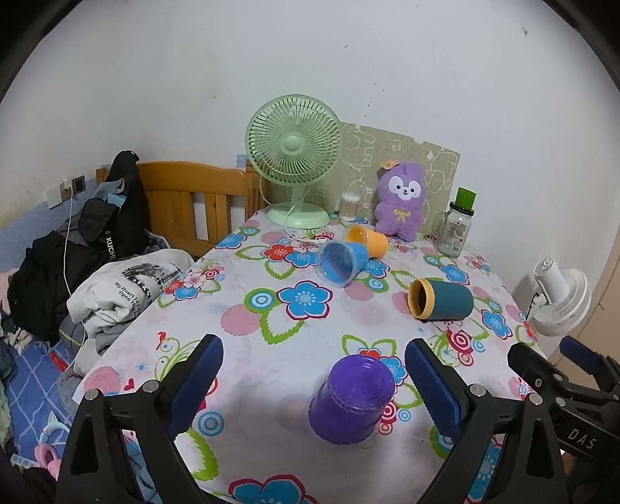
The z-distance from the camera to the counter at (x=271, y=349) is 0.28 m.
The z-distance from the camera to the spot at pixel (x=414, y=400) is 0.23 m.
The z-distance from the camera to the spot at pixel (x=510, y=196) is 0.56 m.
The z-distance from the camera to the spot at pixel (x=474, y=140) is 0.52 m.
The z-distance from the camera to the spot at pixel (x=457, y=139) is 0.53 m.
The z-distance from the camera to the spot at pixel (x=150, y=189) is 0.76 m.
